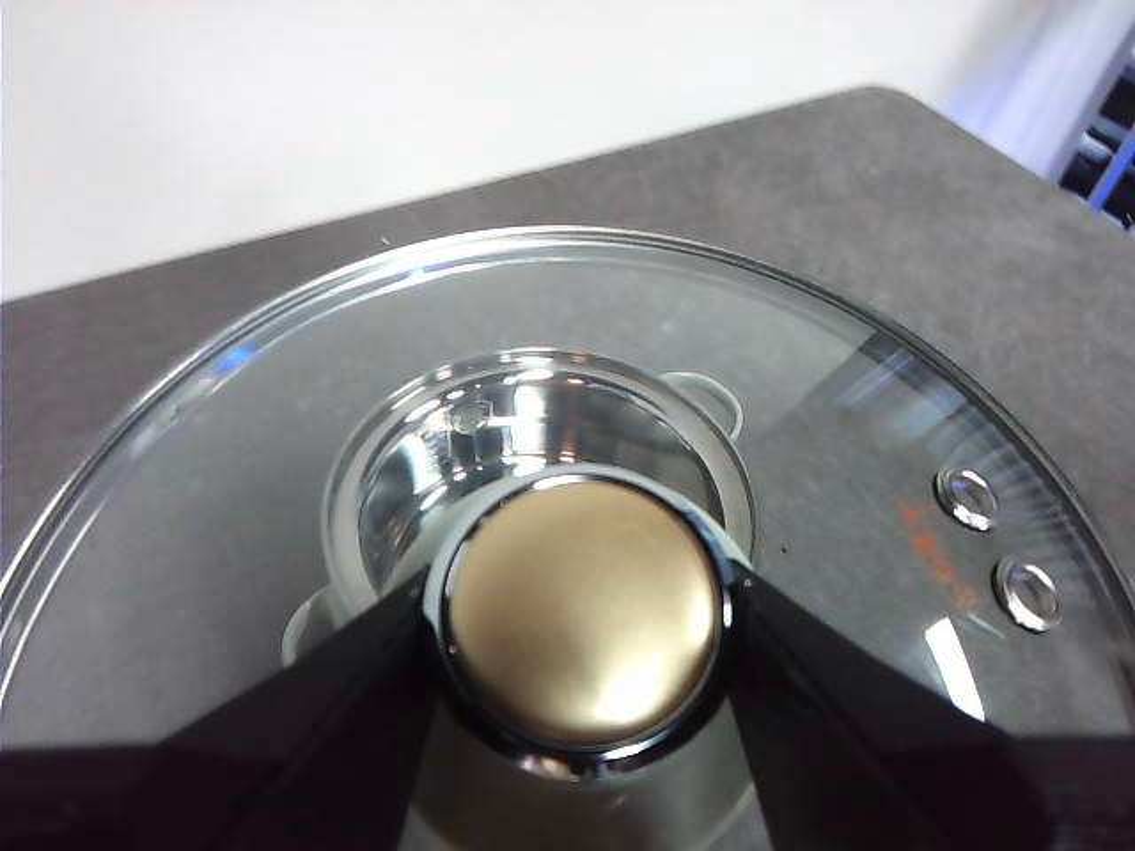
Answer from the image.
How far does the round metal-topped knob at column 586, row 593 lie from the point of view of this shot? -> 10.2 centimetres
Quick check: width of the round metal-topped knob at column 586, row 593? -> 3.4 centimetres
